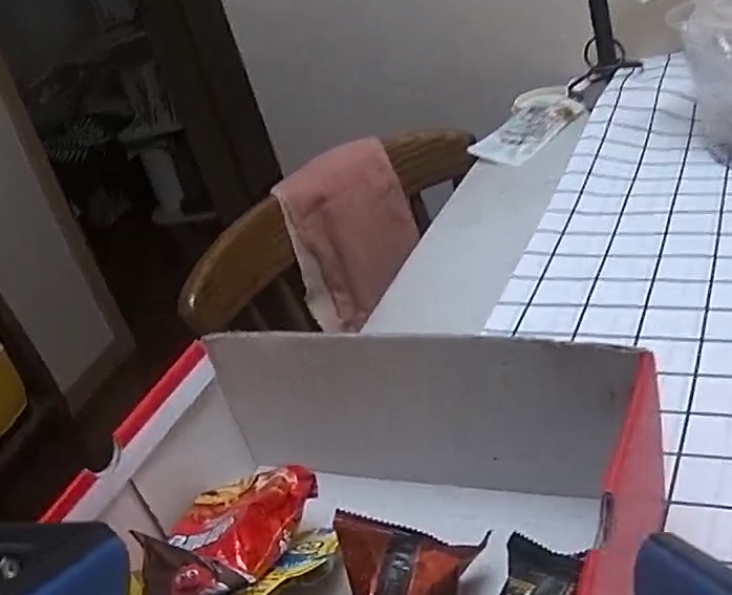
1. How far from the camera would you say the spot at pixel column 50, row 301 is? Use meters. Number only.
2.10
2. How far from the camera would you say the spot at pixel column 55, row 89 is? Use meters. Number only.
3.59
3. How far from the camera would you say the spot at pixel column 320, row 217 is? Use meters. Number only.
0.90
4. How far from the camera would you say the spot at pixel column 184, row 204 is? Use meters. Number only.
3.28
5. How far from the camera would you say the spot at pixel column 67, row 161 is? Use meters. Number only.
3.27
6. How far from the camera would you say the spot at pixel column 158, row 240 is? Use meters. Number only.
3.20
